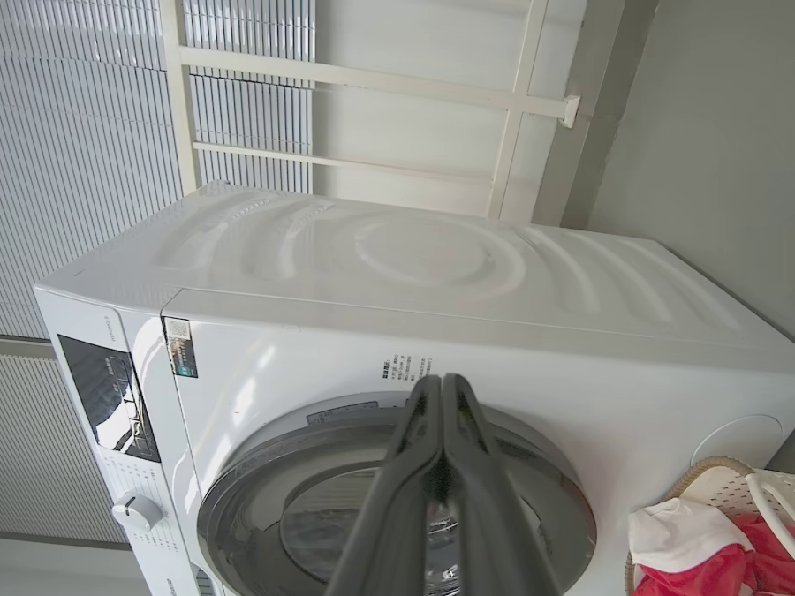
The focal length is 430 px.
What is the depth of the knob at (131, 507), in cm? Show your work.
True size ≈ 5.6 cm
Edges: (121, 497), (151, 527)
Apparent size = √((151 − 121)² + (527 − 497)²) = 42 px
Depth = focal length × true size ÷ apparent size = 430 × 5.6 ÷ 42 = 57.3 cm
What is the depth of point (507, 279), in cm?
57.0
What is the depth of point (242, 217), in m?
0.649
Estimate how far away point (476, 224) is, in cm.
76.1
